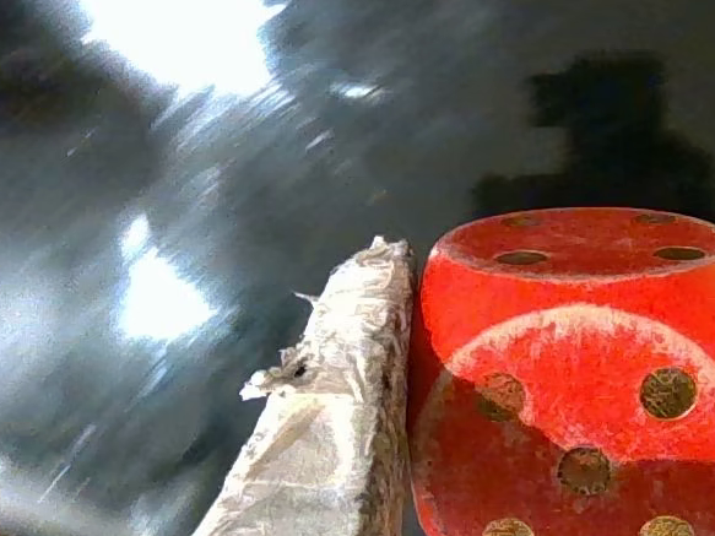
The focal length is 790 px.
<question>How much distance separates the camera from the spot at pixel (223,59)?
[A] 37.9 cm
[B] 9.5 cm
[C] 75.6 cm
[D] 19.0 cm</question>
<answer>D</answer>
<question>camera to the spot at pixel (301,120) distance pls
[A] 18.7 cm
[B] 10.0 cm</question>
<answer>A</answer>
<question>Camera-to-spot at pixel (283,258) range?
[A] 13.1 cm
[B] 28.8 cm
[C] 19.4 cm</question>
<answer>C</answer>
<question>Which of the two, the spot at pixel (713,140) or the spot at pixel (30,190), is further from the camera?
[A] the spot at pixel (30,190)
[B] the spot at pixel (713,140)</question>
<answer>A</answer>
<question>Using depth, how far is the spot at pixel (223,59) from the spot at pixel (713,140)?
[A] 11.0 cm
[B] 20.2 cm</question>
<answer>A</answer>
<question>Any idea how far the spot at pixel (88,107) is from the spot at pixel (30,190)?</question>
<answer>2.7 cm.</answer>
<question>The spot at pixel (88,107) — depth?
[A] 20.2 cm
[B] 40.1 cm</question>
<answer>A</answer>
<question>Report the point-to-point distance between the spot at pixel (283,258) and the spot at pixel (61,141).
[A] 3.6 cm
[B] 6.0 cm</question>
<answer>B</answer>
